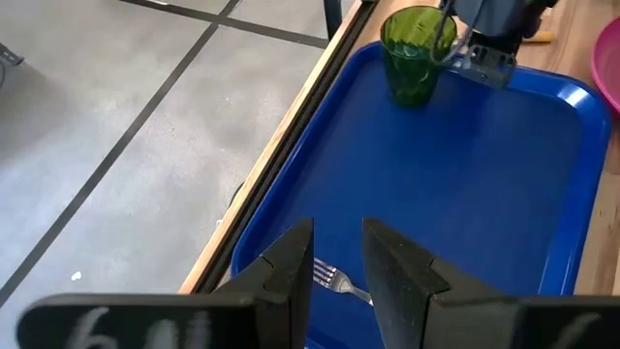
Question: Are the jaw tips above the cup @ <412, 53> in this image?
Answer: no

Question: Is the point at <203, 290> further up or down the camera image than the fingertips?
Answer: down

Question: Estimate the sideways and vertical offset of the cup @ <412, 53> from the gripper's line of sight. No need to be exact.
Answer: right by 122 mm, up by 68 mm

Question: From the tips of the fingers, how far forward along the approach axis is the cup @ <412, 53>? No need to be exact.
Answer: 353 mm

